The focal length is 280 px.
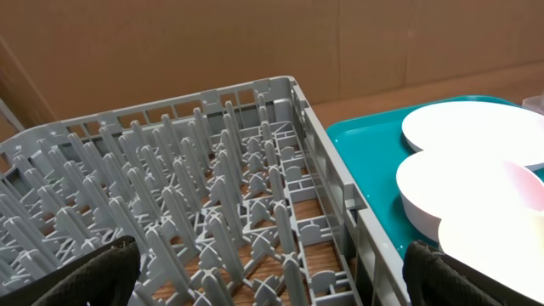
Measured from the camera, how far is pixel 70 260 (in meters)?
0.30

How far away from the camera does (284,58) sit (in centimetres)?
55.6

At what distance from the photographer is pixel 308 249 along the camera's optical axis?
0.922 feet

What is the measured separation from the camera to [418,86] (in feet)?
1.99

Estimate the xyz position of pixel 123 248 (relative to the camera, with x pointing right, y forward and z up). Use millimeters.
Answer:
(-47, 86, -30)

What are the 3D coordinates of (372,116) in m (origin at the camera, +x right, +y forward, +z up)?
(0.172, 0.478, 0.066)

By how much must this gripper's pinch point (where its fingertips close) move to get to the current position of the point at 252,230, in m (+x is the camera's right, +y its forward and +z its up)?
(-0.022, 0.209, -0.051)

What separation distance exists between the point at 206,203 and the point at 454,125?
393mm

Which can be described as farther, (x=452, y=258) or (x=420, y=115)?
(x=420, y=115)

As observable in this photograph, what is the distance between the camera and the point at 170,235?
0.31 metres

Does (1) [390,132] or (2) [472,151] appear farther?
(1) [390,132]

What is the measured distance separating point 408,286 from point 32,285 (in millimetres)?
106

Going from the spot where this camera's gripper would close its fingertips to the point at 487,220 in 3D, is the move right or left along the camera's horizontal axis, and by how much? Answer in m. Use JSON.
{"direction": "right", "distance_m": 0.141}

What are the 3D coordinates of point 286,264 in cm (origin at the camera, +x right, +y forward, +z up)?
(0.9, 18.3, -7.3)

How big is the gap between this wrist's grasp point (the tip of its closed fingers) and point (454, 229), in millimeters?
147

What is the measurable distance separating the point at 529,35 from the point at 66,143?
95.2 cm

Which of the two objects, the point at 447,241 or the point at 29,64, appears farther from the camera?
the point at 29,64

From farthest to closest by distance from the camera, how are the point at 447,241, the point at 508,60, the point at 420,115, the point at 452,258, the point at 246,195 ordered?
the point at 508,60 → the point at 420,115 → the point at 246,195 → the point at 447,241 → the point at 452,258

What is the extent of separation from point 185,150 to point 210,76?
9.63 inches

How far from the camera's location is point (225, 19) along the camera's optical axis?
0.51 meters

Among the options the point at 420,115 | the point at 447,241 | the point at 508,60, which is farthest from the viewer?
the point at 508,60

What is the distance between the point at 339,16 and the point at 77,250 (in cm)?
55.5

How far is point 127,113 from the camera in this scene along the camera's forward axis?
1.612ft

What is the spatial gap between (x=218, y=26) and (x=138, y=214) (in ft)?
1.19

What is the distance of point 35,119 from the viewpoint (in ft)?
1.91

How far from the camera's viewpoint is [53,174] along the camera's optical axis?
1.600 ft

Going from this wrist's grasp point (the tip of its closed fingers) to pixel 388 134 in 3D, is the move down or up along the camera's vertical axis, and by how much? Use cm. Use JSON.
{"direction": "up", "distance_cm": 6.5}
